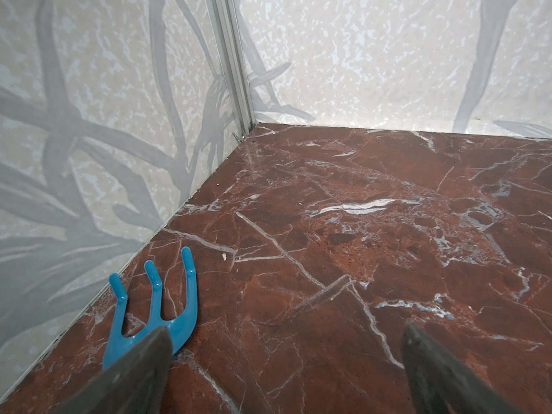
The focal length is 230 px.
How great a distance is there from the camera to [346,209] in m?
0.264

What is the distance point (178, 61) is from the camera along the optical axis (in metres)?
0.348

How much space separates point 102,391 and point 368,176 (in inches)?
11.92

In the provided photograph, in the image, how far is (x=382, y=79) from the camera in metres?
0.373

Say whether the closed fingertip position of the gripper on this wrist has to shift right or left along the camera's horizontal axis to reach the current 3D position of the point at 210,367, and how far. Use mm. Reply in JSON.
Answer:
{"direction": "left", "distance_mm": 51}

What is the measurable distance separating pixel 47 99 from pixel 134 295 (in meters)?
0.192

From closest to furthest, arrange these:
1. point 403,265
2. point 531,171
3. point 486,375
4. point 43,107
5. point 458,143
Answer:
point 486,375, point 403,265, point 43,107, point 531,171, point 458,143

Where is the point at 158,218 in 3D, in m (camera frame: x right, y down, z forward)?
(-0.176, 0.016, 0.357)

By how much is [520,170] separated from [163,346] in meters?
0.391

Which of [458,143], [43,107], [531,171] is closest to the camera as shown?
[43,107]

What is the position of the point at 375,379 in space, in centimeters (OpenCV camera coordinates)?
(6.6, 10.7, 15.1)

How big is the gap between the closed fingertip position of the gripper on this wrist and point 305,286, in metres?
0.113

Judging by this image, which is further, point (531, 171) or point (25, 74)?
point (531, 171)

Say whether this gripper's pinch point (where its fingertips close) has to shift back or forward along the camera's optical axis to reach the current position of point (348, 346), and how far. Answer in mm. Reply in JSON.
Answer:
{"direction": "forward", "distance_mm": 72}

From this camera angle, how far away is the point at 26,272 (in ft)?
0.761

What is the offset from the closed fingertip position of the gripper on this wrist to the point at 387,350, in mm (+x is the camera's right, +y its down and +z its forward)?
(75, 45, 67)

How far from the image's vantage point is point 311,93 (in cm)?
42.9

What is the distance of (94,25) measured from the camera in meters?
0.252

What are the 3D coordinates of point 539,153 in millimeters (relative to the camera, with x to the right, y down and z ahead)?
(339, -65, 284)

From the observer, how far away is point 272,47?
1.327 ft

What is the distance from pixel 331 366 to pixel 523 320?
14.3 cm

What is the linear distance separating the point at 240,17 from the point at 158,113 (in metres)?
0.216

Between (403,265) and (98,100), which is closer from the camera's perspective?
(403,265)

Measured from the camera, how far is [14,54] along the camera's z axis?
206 millimetres

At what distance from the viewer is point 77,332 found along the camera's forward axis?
0.207 m

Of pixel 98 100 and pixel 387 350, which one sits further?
pixel 98 100

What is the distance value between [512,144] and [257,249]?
369 mm
